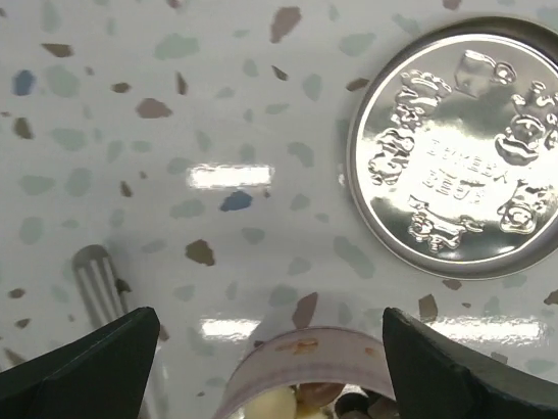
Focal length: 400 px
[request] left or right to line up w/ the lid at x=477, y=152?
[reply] Right
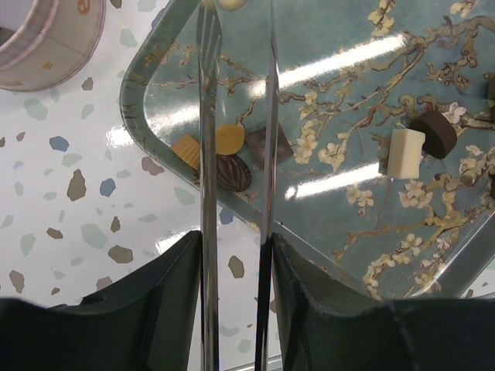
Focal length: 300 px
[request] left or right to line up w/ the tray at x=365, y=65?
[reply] Right
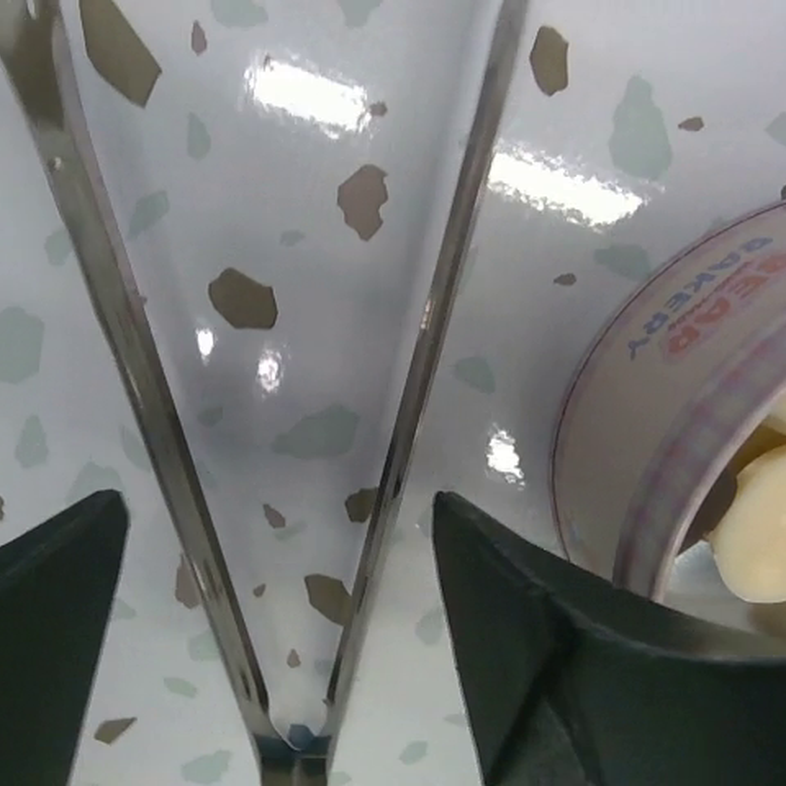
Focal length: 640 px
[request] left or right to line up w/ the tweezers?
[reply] Left
